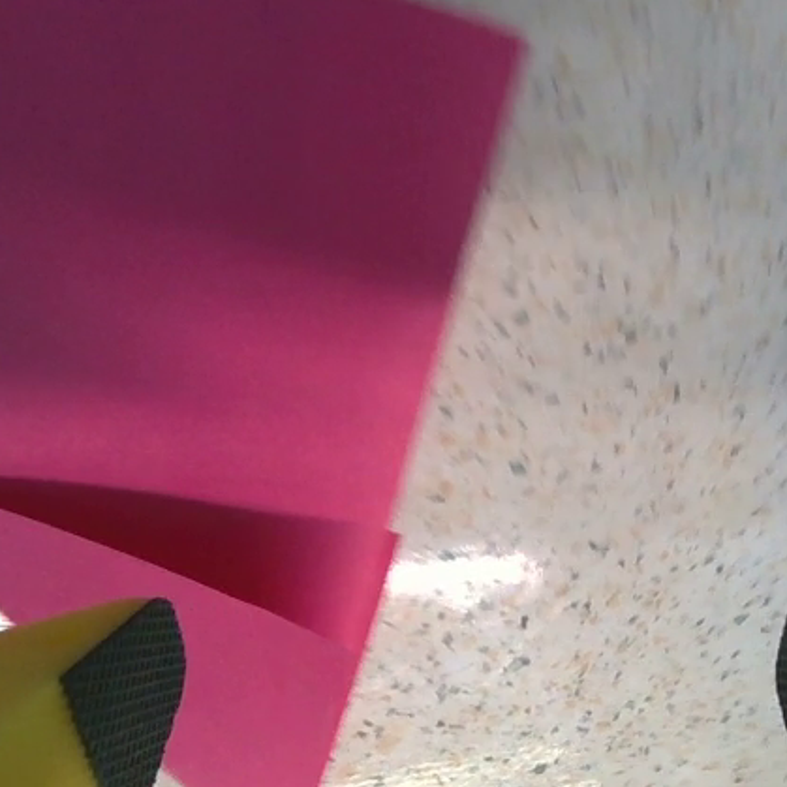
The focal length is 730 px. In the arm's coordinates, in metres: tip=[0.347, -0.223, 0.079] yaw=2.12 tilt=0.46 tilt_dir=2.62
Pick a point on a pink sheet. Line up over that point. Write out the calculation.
Pink sheet: pixel (177, 162)
Where the gripper would land: (362, 471)
Error right in the image ≈ -0.029 m
Error up in the image ≈ 0.060 m
Image right, in the arm's axes = (cos(yaw), sin(yaw)) = (cos(2.12), sin(2.12)) = (-0.522, 0.853)
Image up, in the arm's axes = (-sin(yaw), cos(yaw)) = (-0.853, -0.522)
Move = error right · image right + error up · image up = -0.029 · (-0.522, 0.853) + 0.060 · (-0.853, -0.522) = (-0.036, -0.056) m
Goal = tip + move = (0.347, -0.223) + (-0.036, -0.056) = (0.311, -0.279) m
Length of the move = √((-0.036)² + (-0.056)²) = 0.067 m
Lined up before moving (within 0.02 m)? 0.067 ≥ 0.02, so no
